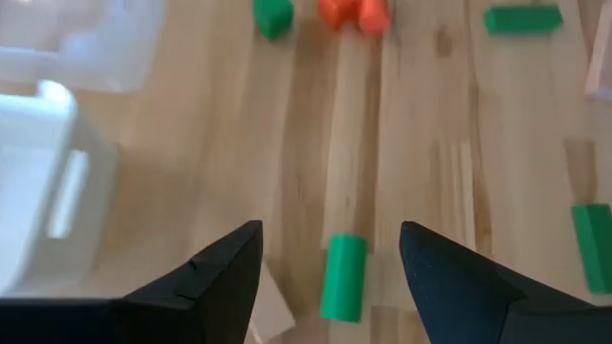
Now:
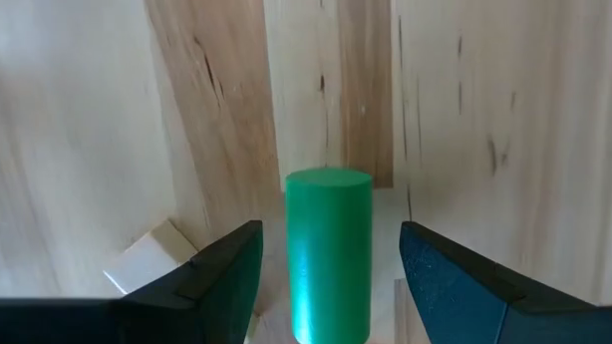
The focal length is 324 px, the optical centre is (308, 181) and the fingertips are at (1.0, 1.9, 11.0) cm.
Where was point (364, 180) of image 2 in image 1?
[363, 239]
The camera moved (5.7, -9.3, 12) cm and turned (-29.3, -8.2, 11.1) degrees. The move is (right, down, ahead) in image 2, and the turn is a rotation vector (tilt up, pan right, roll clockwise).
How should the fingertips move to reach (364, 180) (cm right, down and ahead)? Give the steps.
In image 1: (363, 239)
Lens distortion: small
With the camera's turn undone = (363, 239) rotated by (29.3, 8.2, -11.1) degrees = (411, 50)
Shift in y = 50 − 180 = -130 px
Pixels from centre = 50 − 181 = -131 px
Depth = (focal length × move down − pixels from centre × move ahead) / shift = (324 × (-9.3) − (-131) × 12) / (-130) = (-3013.2 − (-1572)) / (-130) = -1441.2 / (-130) = 11.1 cm
Right of the camera = (x − centre x) × depth / focal length = (364 − 308) × 11.1 / 324 = 1.9 cm
Down from the camera = (y − centre y) × depth / focal length = (180 − 181) × 11.1 / 324 = 0.0 cm
From the fingertips = (right, down, depth) − fingertips = (1.9, 0.0, 11.1) − (1.0, 1.9, 11.0) = (0.9, -1.9, 0.1) cm
Would the fingertips close on that exact spot? maybe
